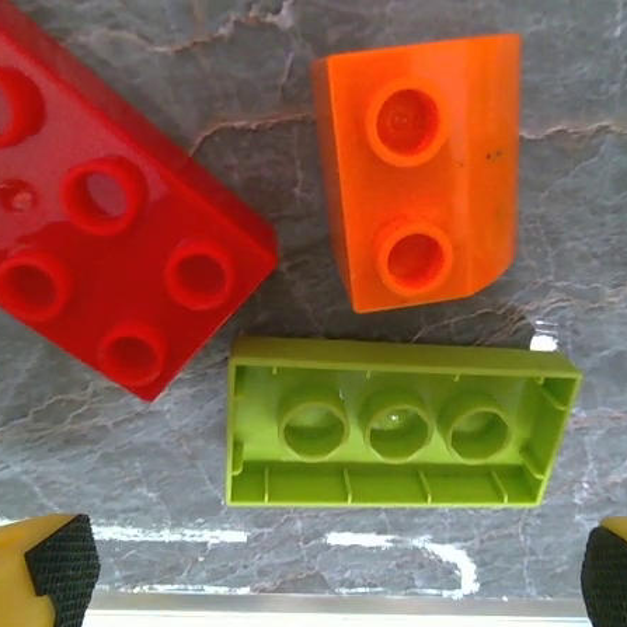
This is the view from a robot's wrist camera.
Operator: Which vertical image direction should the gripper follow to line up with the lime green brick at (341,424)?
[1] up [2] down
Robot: [1] up
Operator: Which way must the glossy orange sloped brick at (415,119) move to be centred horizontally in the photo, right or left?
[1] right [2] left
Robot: [2] left
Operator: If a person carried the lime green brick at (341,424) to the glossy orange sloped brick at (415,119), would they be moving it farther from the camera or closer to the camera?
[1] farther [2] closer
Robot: [2] closer
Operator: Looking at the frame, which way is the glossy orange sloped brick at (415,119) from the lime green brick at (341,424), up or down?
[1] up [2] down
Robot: [1] up
